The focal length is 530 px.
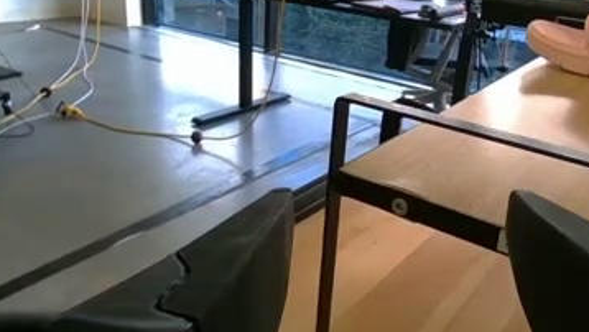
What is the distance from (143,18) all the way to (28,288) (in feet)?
12.772

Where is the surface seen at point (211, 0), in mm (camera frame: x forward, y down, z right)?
(4638, -1441, -714)

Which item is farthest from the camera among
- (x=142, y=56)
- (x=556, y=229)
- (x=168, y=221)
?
(x=142, y=56)

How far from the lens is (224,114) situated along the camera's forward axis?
3093mm

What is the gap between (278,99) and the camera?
342.1 centimetres

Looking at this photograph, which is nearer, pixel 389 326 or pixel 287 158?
pixel 389 326

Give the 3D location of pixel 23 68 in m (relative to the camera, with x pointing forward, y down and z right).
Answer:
(3.763, -0.669, -1.813)

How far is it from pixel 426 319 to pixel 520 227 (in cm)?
28.6

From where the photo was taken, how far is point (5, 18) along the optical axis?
4659 millimetres

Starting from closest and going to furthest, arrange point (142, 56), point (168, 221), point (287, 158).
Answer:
point (168, 221) → point (287, 158) → point (142, 56)

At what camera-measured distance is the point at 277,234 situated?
0.296ft

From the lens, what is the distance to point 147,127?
2.931m

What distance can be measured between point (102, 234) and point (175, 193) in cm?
37.5

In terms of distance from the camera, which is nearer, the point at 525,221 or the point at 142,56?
the point at 525,221

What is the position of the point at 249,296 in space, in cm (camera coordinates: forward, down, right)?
(7.7, 1.8, -0.6)

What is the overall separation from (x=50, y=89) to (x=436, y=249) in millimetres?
3349

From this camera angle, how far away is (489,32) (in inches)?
48.92

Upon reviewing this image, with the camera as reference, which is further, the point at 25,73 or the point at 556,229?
the point at 25,73

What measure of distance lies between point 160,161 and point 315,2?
1.040m

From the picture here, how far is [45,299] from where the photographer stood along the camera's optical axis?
1704 mm

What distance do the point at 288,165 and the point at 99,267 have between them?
1.023 m

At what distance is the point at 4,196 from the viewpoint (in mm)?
2268

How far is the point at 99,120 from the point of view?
3.010 m
